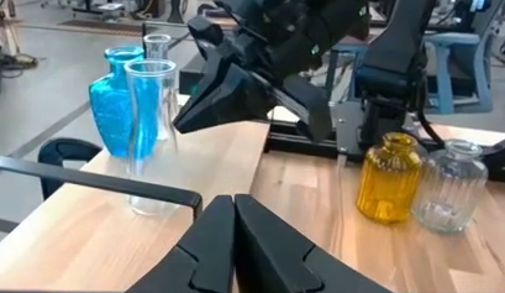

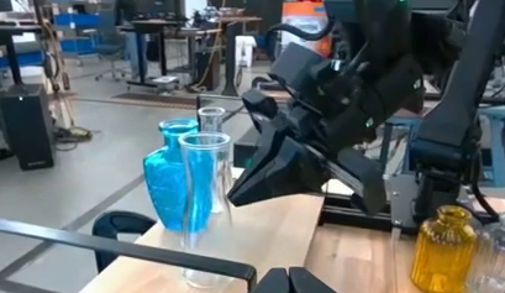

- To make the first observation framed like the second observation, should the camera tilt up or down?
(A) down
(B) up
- B
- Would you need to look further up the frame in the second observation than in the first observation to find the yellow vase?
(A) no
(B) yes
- A
